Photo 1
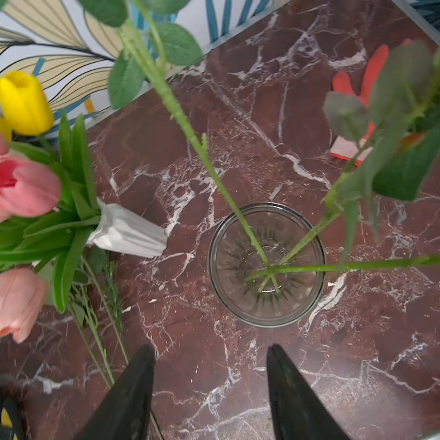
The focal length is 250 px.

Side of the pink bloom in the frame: left.
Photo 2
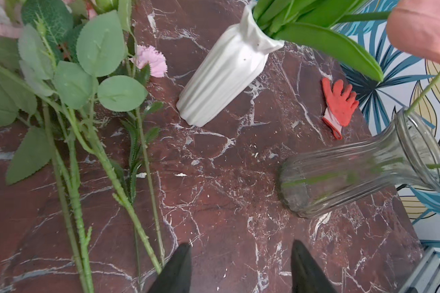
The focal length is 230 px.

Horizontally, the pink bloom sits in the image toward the right.
